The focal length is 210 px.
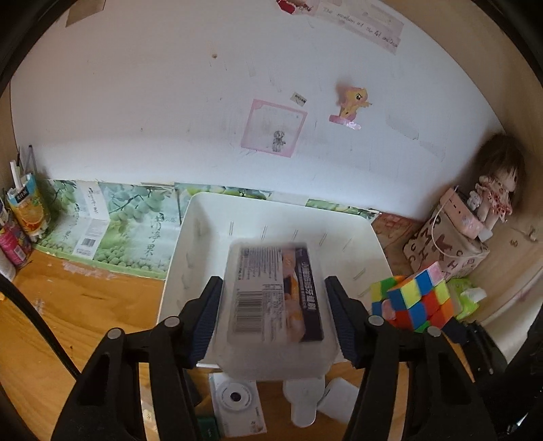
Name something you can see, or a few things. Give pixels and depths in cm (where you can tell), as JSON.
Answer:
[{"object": "white rectangular bin", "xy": [203, 244], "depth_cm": 34.5}, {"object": "clear labelled plastic box", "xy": [271, 305]}]

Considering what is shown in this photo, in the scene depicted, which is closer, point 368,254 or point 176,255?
point 176,255

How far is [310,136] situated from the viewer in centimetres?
26.3

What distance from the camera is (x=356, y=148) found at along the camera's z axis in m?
0.28

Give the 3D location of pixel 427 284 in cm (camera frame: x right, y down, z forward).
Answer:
(11.7, 4.3, 12.1)

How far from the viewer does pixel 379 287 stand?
0.472 feet

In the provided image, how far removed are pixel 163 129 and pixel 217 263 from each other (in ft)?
0.72

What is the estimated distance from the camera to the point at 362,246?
359mm

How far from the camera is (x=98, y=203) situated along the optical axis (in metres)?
0.29

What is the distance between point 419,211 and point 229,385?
1.597ft

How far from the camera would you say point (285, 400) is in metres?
0.20

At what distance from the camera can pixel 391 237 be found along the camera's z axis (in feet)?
1.46

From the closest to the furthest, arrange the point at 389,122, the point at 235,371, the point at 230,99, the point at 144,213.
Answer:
the point at 235,371
the point at 230,99
the point at 389,122
the point at 144,213

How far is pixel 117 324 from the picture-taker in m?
0.21

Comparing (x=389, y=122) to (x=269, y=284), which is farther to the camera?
(x=389, y=122)

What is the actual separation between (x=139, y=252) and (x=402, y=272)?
54.2cm

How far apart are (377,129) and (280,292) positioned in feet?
0.93

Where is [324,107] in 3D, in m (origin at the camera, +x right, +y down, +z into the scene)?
(0.068, -0.155, 0.233)
